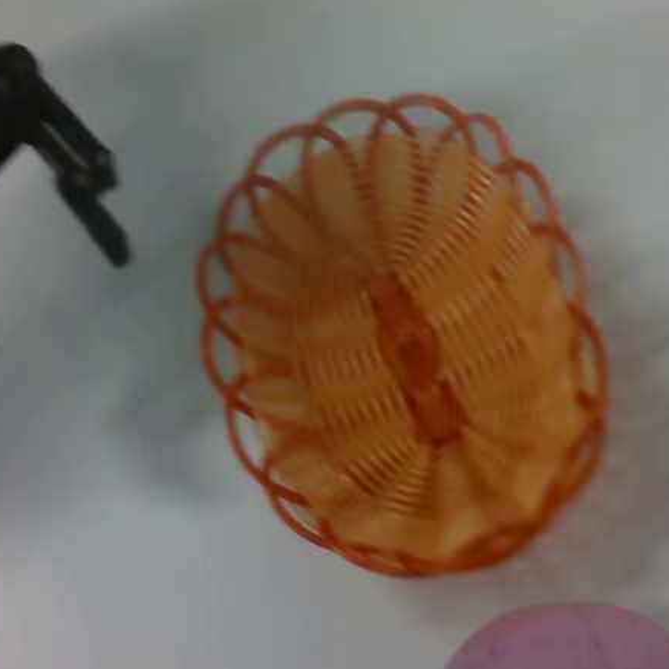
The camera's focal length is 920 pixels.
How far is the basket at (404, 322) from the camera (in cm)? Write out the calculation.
Physical span ≈ 12.9 cm
Edges: (225, 400), (583, 274)
Span in pixels = √((583 - 225)² + (400 - 274)²) = 380 px
Depth = focal length × physical span / span in pixels = 920 × 12.9 / 380 = 31.2 cm
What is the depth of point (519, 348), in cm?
30.0
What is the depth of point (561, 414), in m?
0.274
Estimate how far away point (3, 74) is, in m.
0.309
